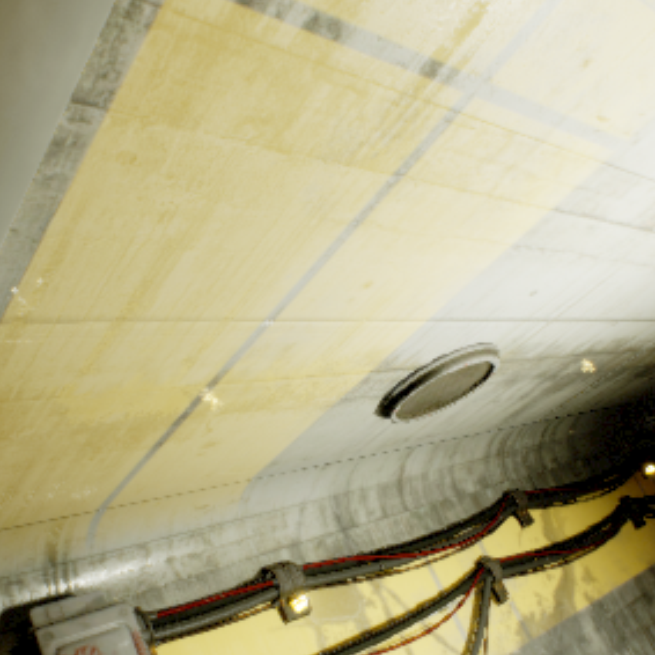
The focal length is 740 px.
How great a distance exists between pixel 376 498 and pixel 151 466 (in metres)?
2.52

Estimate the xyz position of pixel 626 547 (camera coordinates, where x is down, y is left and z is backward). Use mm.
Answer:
(2422, -3264, -7747)

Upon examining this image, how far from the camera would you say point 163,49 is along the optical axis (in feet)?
5.62

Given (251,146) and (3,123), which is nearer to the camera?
(3,123)

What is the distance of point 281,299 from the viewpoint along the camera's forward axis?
2893 mm

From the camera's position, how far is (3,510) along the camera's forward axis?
3.44 metres

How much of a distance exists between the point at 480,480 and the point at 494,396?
1494 mm

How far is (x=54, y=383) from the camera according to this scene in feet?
8.80

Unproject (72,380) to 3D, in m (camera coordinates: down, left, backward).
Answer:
(0.21, 0.92, -2.72)

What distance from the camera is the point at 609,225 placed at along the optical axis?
3722 millimetres

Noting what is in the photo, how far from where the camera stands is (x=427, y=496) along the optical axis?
20.6ft

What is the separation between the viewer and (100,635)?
3.77m

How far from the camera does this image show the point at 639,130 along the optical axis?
3007 mm

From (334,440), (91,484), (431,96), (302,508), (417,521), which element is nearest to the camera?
(431,96)

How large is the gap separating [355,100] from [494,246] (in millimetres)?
1405

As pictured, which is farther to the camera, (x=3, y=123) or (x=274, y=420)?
(x=274, y=420)

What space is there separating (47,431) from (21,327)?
2.58ft

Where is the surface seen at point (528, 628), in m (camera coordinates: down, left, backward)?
(2.60, -1.73, -6.04)

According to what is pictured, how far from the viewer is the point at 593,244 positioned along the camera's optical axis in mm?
3842

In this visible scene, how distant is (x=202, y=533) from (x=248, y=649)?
2.55ft

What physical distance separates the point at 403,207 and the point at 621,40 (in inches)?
33.8

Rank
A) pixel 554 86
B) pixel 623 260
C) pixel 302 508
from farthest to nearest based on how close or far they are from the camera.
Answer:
pixel 302 508
pixel 623 260
pixel 554 86
